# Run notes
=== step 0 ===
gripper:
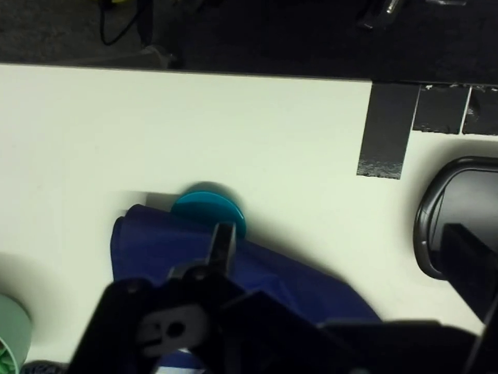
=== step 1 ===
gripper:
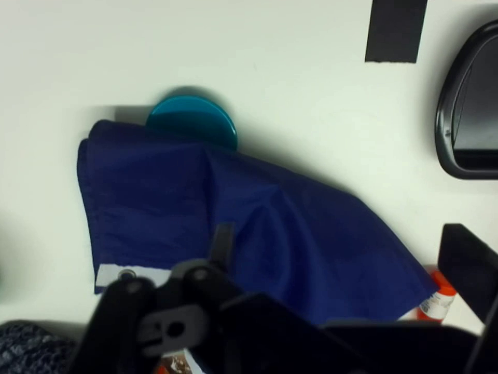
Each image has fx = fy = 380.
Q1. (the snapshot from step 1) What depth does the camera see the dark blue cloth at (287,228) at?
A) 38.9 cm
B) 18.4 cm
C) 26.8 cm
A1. A

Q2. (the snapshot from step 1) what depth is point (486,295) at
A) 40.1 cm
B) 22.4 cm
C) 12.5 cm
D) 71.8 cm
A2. C

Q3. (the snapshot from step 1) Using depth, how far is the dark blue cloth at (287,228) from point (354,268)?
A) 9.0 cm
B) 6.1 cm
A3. A

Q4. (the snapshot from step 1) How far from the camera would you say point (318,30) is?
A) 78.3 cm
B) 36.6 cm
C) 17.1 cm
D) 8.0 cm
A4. B

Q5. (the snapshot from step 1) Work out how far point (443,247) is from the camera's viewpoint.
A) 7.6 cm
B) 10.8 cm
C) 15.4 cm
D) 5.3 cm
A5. C

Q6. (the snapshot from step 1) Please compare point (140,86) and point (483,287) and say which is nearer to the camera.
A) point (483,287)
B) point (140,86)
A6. A

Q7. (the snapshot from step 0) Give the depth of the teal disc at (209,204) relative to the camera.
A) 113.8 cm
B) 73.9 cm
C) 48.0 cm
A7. C

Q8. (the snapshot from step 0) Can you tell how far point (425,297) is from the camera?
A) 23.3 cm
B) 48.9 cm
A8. B

